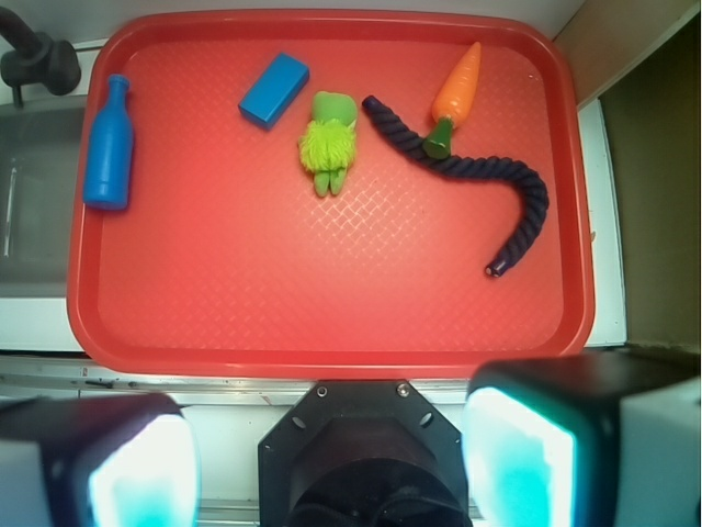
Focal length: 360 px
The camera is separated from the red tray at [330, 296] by 29.0 centimetres.
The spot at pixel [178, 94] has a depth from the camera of 30.2 centimetres.
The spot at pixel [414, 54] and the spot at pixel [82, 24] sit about 30.0 centimetres from each other.
